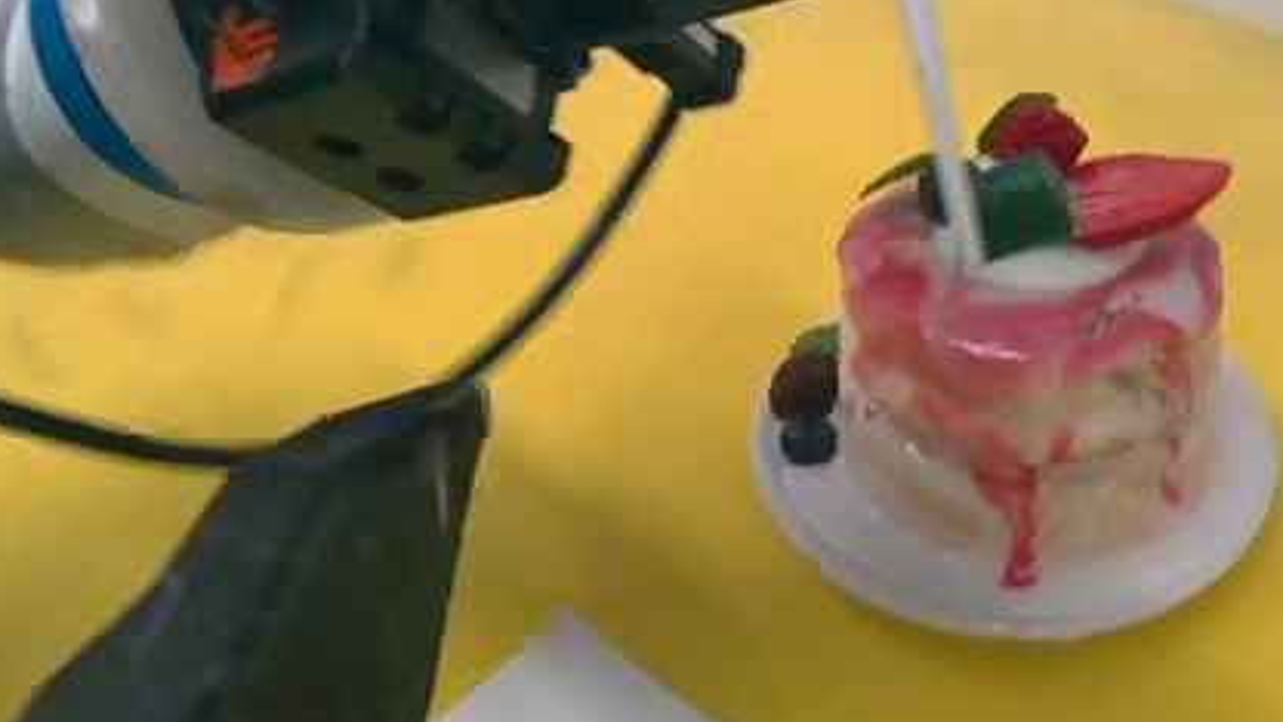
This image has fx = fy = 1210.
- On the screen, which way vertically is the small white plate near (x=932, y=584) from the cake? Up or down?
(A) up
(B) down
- B
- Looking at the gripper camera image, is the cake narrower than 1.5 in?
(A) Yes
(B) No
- B
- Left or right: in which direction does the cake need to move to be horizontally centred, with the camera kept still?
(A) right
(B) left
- B
